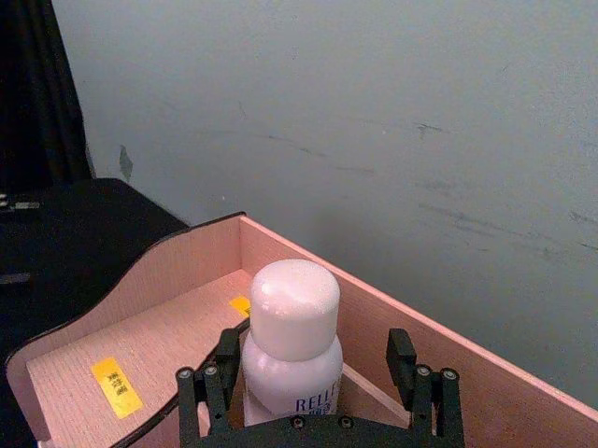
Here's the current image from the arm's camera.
**From this vantage point, how far off is the spot at pixel (143, 181)?**
Depth: 28.3 inches.

**How far is the spot at pixel (267, 147) from where the picture was taken?**
Maybe 16.4 inches.

**What's the z-distance of the spot at pixel (228, 231) from the camera?**
12.7 inches from the camera.

